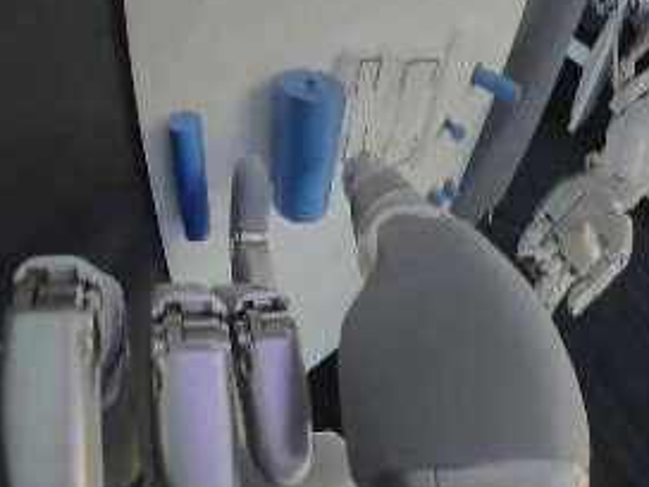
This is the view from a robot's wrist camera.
The thick blue cylinder has a width of 34 mm.
The range from the camera to the thick blue cylinder is 141 mm.
The 3D distance between the thick blue cylinder and the thin blue rod comes to 52 mm.
